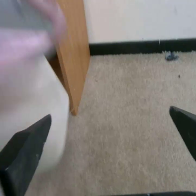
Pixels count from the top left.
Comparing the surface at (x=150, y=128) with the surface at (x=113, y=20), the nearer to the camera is the surface at (x=150, y=128).
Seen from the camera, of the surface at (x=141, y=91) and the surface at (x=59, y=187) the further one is the surface at (x=141, y=91).
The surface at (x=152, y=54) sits 689 millimetres from the camera.
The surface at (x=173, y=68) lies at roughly 609 millimetres from the camera.
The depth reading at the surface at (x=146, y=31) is 681 millimetres.
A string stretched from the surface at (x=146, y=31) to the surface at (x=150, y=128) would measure 422 millimetres.
